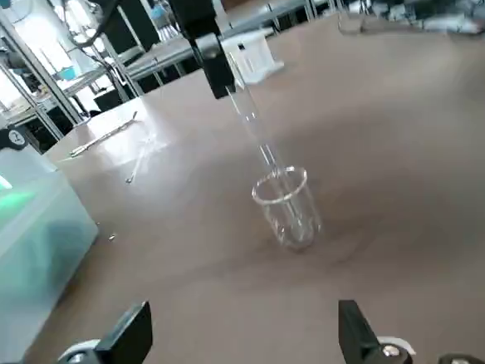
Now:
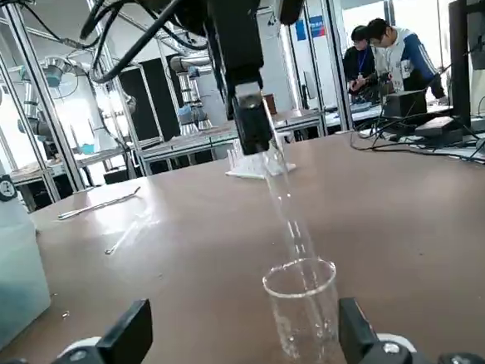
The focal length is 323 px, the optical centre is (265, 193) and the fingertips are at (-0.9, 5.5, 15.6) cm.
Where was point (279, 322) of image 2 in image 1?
[270, 220]
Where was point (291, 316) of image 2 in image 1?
[277, 215]
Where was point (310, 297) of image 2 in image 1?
[286, 202]
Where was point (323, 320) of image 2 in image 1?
[296, 217]
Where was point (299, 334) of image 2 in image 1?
[285, 227]
